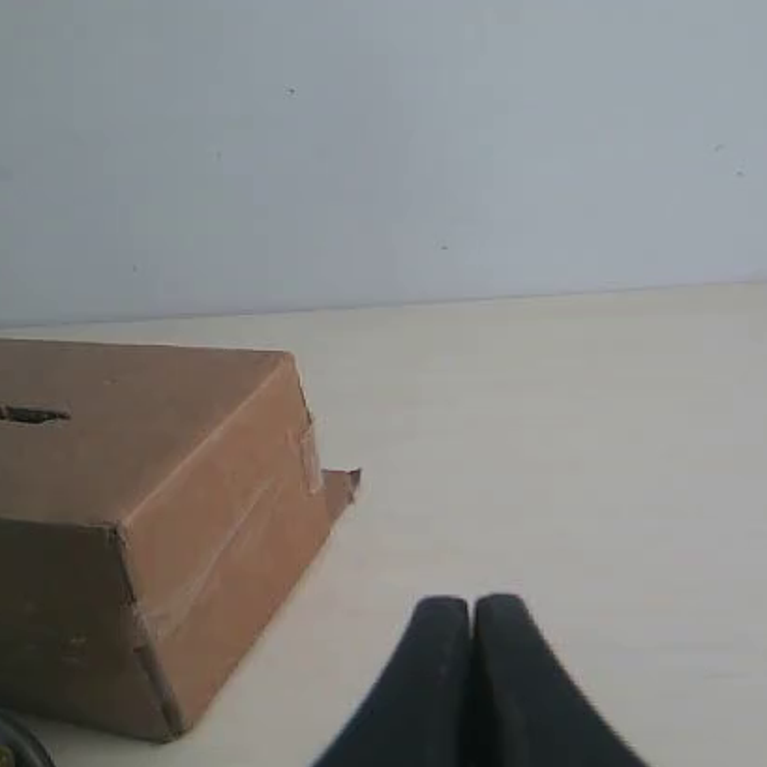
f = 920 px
### From the wrist cam's point of view, where is the plate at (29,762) relative to the gripper's aim, horizontally and vertically? Roughly is fine. Reply in plain English.
Translate 155 mm to the left and 164 mm down.

### Side offset from my fingertips to the box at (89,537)? Roughly is fine. Reply in plain English.
Best guess: 124 mm to the left.

